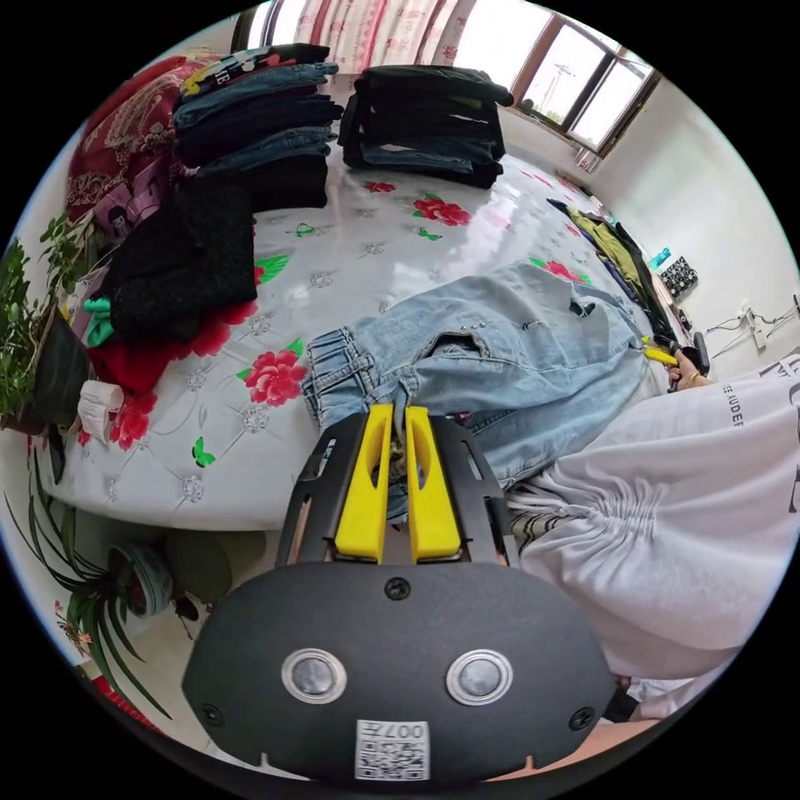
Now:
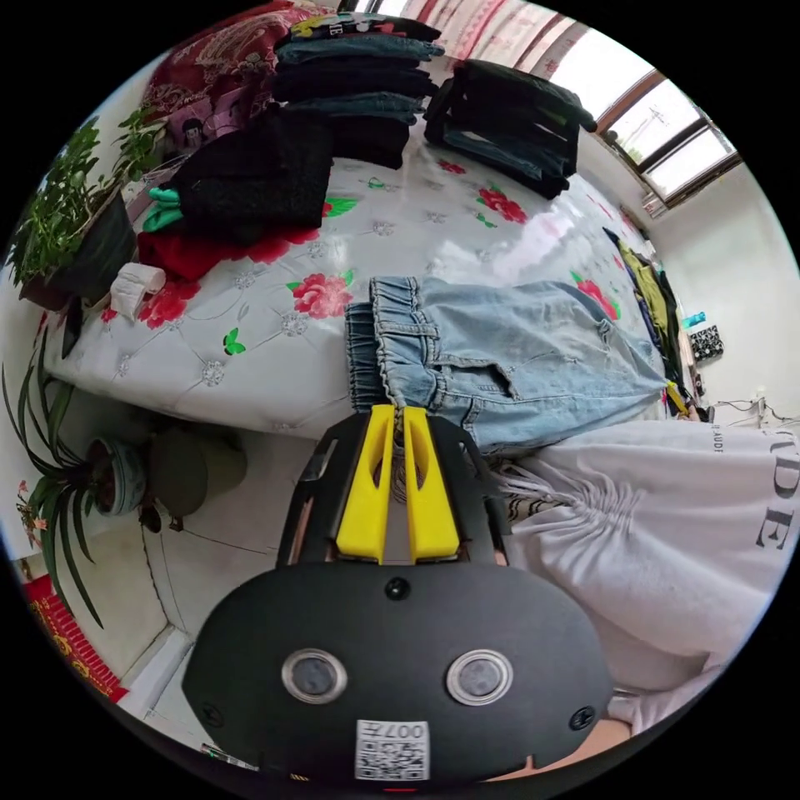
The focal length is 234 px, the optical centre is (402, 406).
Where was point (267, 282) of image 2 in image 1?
[217, 377]
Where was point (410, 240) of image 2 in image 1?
[353, 283]
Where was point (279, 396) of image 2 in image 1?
[263, 498]
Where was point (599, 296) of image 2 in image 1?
[566, 273]
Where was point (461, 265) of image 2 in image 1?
[414, 293]
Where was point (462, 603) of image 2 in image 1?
on the gripper
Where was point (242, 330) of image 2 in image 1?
[207, 437]
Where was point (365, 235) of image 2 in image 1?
[305, 292]
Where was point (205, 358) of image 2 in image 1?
[181, 475]
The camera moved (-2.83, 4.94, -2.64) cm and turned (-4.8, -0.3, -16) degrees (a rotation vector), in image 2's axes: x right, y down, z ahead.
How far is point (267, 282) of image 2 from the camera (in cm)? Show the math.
In image 1: (217, 377)
Lens distortion: too large to triangulate
Depth by eye ~ 26.8 cm
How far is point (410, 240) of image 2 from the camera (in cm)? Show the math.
In image 1: (353, 283)
Lens distortion: too large to triangulate
Depth by eye ~ 33.6 cm
